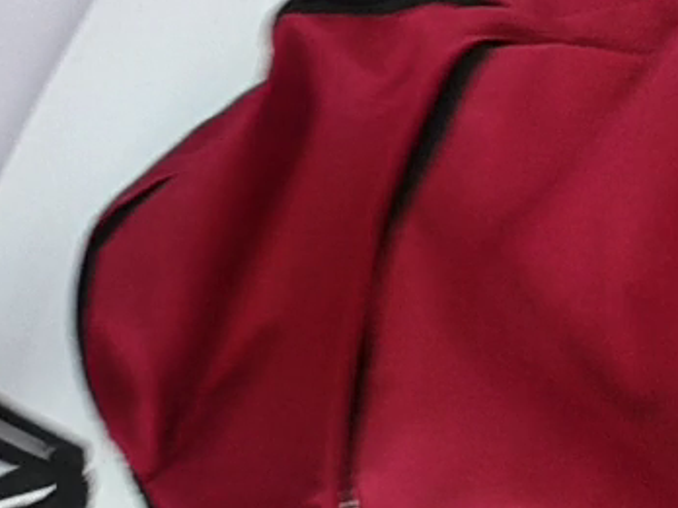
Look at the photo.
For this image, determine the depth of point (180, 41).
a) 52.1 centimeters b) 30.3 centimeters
a)
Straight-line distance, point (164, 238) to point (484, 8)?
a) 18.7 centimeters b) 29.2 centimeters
a)
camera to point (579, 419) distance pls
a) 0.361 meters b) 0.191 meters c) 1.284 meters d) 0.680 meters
b)
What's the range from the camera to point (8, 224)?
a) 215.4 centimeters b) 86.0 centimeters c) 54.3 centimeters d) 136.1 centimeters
c)
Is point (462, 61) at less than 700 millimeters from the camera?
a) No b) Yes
b)
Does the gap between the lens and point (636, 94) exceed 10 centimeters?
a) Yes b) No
a)
